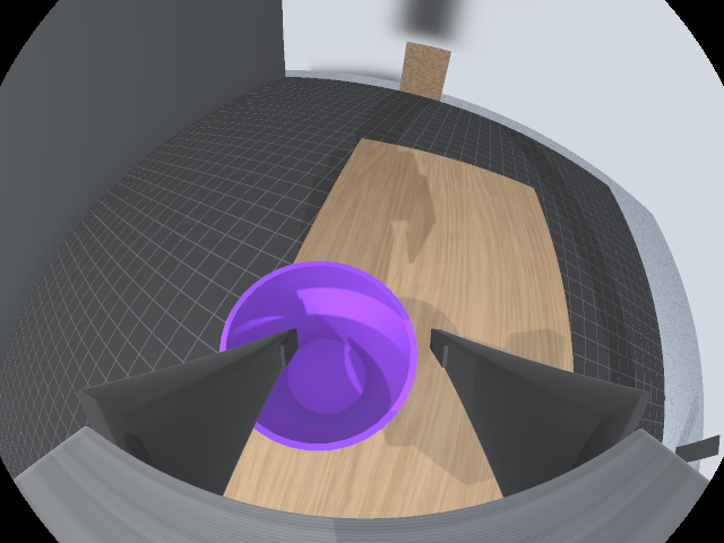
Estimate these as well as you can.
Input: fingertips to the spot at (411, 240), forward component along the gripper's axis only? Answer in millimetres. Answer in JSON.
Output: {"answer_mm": 117}
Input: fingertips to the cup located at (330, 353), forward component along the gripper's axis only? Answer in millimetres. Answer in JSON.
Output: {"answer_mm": 42}
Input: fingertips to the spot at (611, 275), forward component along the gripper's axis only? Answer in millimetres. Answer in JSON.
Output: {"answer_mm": 122}
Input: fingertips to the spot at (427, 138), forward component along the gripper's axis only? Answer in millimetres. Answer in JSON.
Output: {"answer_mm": 266}
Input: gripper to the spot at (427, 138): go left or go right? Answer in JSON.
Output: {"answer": "right"}
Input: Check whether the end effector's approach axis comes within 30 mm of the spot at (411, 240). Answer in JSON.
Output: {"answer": false}
